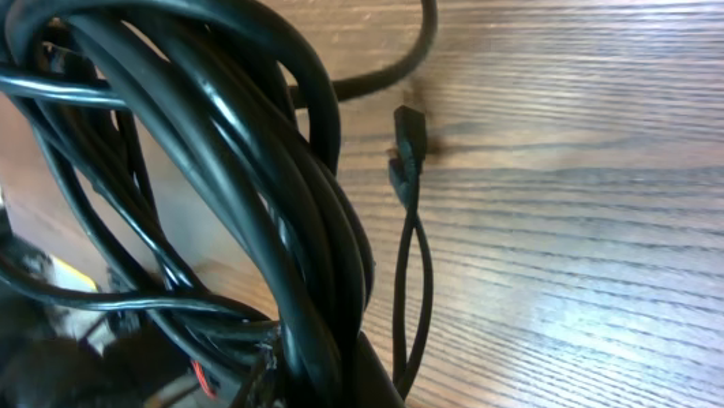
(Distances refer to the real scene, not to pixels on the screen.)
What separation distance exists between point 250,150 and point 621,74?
18.4 cm

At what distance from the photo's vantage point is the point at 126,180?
109 mm

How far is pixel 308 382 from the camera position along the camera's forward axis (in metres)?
0.071

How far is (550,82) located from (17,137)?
71.8 cm

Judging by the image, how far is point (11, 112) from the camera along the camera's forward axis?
593 mm

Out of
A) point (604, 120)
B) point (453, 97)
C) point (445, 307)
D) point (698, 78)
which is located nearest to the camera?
point (698, 78)

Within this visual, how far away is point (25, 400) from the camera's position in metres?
0.309

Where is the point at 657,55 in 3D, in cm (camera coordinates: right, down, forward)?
(11.8, -5.9, 18.1)

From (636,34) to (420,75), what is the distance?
97 mm

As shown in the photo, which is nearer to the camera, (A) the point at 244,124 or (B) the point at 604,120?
(A) the point at 244,124

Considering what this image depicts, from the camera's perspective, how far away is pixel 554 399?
0.251 meters

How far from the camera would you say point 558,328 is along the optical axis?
0.238 m

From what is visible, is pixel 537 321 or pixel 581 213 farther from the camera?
pixel 537 321

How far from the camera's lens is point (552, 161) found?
0.704 feet

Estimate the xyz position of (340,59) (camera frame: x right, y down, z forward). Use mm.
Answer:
(-13, -87, 263)

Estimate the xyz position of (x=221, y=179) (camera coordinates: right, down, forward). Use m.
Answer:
(-0.019, -0.003, 0.060)

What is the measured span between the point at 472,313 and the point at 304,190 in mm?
219

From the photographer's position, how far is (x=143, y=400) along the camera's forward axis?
0.367 meters

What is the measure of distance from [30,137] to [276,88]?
2.236 ft

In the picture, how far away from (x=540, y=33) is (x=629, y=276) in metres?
0.118

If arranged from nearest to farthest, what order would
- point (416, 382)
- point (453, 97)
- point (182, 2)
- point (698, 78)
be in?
1. point (182, 2)
2. point (698, 78)
3. point (453, 97)
4. point (416, 382)

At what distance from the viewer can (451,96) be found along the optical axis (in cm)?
23.2

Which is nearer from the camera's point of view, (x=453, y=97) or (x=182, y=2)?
(x=182, y=2)
